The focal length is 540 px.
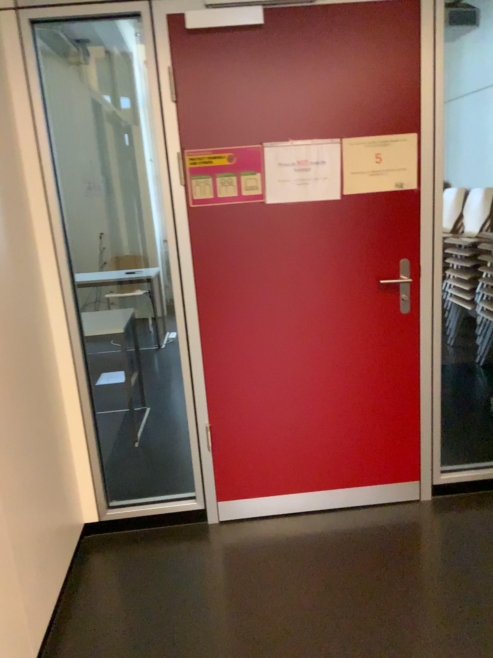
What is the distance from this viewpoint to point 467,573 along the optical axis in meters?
2.02

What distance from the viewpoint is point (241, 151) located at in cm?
211

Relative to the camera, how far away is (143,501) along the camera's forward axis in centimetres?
259

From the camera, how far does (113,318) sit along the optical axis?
349 centimetres

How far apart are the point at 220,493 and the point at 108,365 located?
1.37 metres

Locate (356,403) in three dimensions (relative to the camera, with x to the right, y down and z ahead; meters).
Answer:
(0.49, 0.36, 2.39)

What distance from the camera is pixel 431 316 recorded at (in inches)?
91.6

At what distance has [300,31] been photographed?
2.02m

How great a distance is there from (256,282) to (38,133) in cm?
100

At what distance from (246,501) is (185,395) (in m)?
0.58

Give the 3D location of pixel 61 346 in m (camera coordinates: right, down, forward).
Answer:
(-0.76, 0.10, 2.25)

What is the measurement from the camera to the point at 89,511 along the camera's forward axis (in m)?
2.41

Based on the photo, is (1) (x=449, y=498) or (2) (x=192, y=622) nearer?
(2) (x=192, y=622)

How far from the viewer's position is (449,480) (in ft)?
8.38

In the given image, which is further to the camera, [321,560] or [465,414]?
[465,414]

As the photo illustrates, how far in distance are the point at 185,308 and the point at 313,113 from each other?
3.00 feet

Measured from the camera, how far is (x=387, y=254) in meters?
2.25

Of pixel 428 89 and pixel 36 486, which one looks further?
pixel 428 89

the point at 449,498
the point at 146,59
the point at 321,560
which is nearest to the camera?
the point at 146,59

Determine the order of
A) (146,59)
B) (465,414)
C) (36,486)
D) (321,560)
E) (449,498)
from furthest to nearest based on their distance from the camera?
(465,414)
(449,498)
(321,560)
(146,59)
(36,486)

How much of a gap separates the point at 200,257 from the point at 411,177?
2.94 feet

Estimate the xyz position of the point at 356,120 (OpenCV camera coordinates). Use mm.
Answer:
(432, -777, 2109)

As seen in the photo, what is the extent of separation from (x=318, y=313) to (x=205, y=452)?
0.78 m
